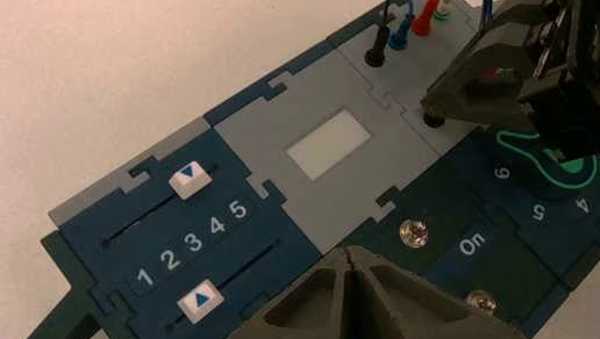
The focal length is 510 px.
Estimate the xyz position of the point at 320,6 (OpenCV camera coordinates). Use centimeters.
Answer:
(1.9, -14.7, 45.6)

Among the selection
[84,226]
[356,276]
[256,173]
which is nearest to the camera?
[356,276]

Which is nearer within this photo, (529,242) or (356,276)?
(356,276)

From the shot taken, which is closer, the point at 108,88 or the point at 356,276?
the point at 356,276

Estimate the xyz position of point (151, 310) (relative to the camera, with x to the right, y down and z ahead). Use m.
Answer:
(-0.074, 0.071, 0.251)

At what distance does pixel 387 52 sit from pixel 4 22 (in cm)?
30.4

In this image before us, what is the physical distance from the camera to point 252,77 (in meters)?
0.417

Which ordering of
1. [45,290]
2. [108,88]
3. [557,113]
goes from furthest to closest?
1. [108,88]
2. [45,290]
3. [557,113]

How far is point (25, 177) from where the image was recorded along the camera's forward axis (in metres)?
0.359

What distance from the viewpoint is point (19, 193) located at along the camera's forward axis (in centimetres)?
35.4

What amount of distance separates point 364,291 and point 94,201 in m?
0.201

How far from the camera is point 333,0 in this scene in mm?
461

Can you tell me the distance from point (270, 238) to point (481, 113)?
0.134m

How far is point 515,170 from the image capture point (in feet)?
1.011

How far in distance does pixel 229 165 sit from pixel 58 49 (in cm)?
21.0

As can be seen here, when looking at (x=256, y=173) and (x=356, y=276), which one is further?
(x=256, y=173)

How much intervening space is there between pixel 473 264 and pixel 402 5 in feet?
0.614

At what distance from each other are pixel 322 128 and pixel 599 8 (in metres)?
0.156

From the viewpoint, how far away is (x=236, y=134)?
298mm

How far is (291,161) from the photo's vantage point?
11.64 inches

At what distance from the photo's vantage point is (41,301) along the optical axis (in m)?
0.327

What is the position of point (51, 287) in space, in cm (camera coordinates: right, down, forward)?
(-16.2, 7.8, 33.2)

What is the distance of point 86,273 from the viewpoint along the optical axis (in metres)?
0.255
